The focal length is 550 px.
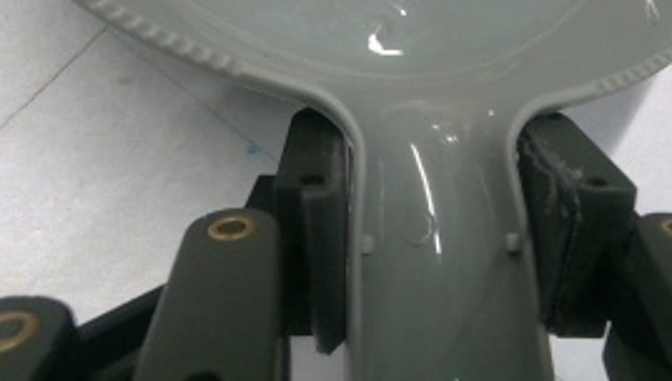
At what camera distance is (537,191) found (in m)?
0.09

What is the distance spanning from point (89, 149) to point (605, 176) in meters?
0.10

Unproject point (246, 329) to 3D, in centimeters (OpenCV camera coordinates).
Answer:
(-1.0, 1.5, 6.1)

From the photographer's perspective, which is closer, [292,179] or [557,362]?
[292,179]

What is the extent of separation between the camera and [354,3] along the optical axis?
0.12m

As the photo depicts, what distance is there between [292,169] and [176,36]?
0.03 meters

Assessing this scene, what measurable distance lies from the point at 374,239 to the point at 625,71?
6.0cm

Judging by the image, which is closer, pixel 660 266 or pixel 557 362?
pixel 660 266

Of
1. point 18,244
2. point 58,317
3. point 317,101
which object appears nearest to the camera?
point 58,317

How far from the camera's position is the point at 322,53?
12.0 centimetres

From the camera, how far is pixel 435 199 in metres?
0.09

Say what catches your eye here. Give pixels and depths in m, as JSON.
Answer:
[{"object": "dustpan handle", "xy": [437, 312], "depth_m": 0.086}]

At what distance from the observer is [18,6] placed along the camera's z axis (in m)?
0.13

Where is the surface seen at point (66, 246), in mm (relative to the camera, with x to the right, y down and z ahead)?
(-55, 12, 117)

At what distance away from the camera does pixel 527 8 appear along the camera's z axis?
0.12m

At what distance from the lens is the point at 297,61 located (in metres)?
0.12

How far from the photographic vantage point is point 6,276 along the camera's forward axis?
115mm

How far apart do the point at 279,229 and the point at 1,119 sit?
0.08m
